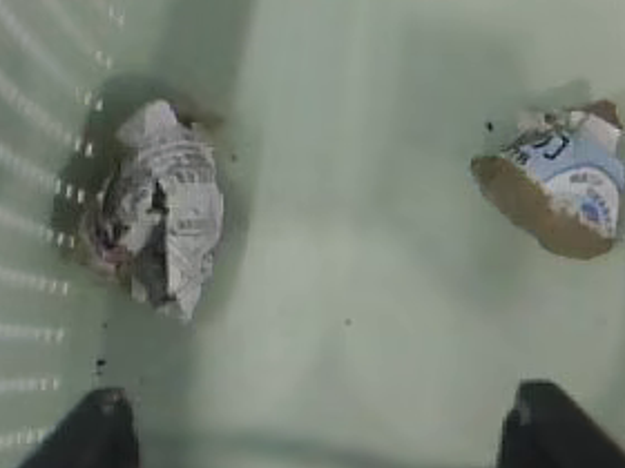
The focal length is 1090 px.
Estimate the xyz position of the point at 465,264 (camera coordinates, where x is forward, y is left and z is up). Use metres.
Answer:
(0.258, -0.036, -0.007)

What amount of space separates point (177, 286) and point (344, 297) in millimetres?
43

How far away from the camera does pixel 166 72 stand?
0.26 meters

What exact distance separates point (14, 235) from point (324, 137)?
0.08m

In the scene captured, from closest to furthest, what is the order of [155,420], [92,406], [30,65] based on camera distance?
1. [92,406]
2. [30,65]
3. [155,420]

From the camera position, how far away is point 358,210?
258 millimetres

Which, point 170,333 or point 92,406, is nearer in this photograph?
point 92,406

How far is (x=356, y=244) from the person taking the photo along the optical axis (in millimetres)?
257

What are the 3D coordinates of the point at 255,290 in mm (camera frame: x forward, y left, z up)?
(255, 13, -13)

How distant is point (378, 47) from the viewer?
0.26 metres

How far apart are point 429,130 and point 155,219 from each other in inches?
2.83

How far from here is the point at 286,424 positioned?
25.2 centimetres

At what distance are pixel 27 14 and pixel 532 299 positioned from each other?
132 mm

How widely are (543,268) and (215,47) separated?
9.4cm

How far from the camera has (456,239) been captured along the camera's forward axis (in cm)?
25.8

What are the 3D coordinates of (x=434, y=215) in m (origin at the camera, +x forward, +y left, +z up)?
(0.259, -0.029, 0.005)

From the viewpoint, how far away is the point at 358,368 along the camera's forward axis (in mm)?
254

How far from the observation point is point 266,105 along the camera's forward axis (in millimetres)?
260

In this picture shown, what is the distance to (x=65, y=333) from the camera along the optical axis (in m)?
0.24

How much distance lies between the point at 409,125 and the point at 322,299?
0.153ft

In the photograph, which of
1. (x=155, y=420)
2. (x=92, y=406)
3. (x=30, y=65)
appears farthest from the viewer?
(x=155, y=420)

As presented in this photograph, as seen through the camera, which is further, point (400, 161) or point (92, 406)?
point (400, 161)

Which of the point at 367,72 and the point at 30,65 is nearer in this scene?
the point at 30,65
